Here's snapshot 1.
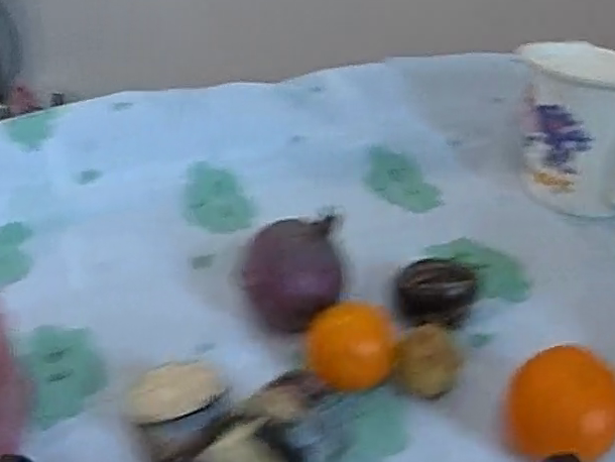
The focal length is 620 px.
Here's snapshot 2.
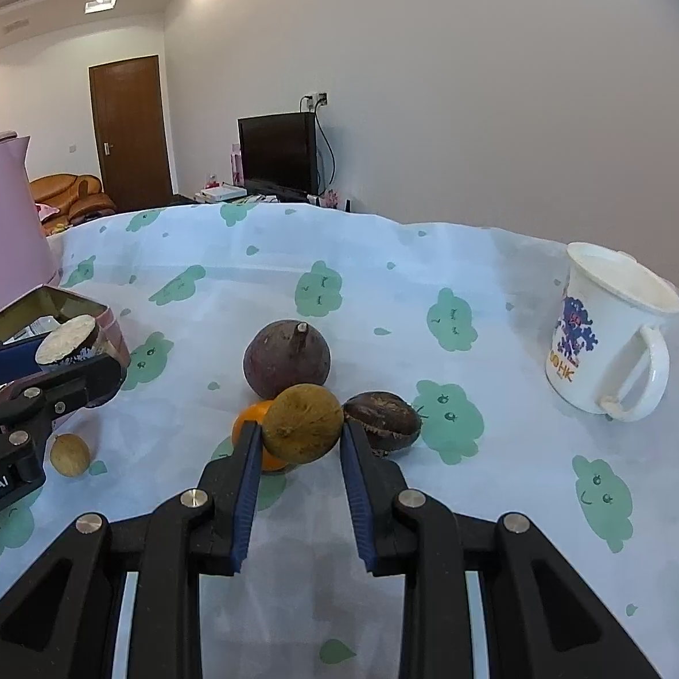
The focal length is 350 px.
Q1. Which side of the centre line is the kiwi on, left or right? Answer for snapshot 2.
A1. left

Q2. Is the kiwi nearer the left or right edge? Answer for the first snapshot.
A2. right

